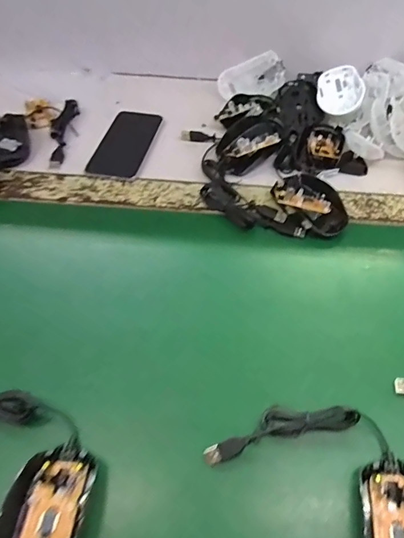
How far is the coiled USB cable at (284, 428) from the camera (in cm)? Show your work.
Edges: (203, 456), (360, 413)
True span: about 14.1 cm
Span in pixels = sqrt((360 - 203)^2 + (456 - 413)^2) = 163 px
Focal length: about 390 px
Distance = focal length * true span / span in pixels = 390 * 14.1 / 163 = 33.7 cm
